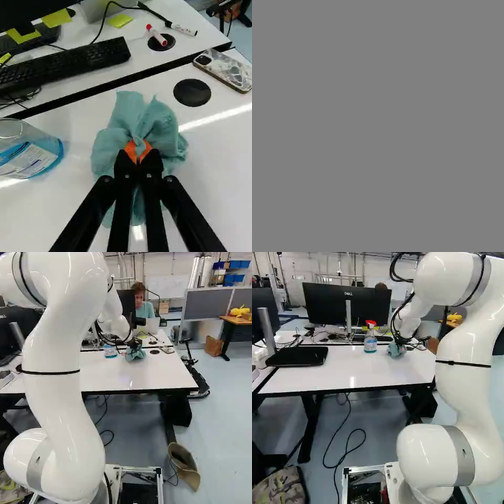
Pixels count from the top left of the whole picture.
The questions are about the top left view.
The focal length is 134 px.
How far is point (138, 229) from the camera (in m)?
0.22
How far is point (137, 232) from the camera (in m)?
0.22
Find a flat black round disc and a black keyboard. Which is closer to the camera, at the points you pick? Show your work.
Flat black round disc: at (192, 92), depth ≈ 33.8 cm
Black keyboard: at (65, 64), depth ≈ 40.6 cm
Comparison: 33.8 < 40.6
Closer to the camera: flat black round disc
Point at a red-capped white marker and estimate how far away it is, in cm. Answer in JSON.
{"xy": [157, 34], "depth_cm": 43.0}
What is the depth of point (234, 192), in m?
0.23
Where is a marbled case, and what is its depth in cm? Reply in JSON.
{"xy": [233, 73], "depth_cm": 34.0}
